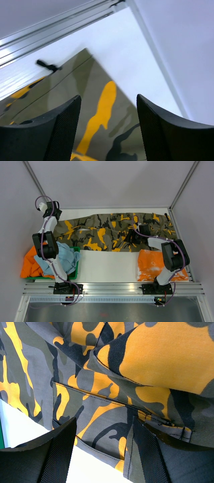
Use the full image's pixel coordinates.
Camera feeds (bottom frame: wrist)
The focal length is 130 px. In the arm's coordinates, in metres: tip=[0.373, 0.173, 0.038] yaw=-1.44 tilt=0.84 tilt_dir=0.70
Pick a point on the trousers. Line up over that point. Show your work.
Trousers: pixel (110, 389)
Spot straight below the gripper: (115, 415)
Error right in the picture ~ -0.008 m
Error up in the picture ~ 0.034 m
Picture right, in the arm's axes = (cos(yaw), sin(yaw)) = (cos(-1.44), sin(-1.44)) = (0.130, -0.991)
Picture up, in the arm's axes = (-sin(yaw), cos(yaw)) = (0.991, 0.130)
Move = error right * picture right + error up * picture up = -0.008 * (0.130, -0.991) + 0.034 * (0.991, 0.130) = (0.033, 0.012) m
New position = tip + move = (0.373, 0.173) + (0.033, 0.012) = (0.406, 0.185) m
Distance to move = sqrt(0.033**2 + 0.012**2) = 0.035 m
Lined up before the move (within 0.02 m)? 0.035 >= 0.02, so no
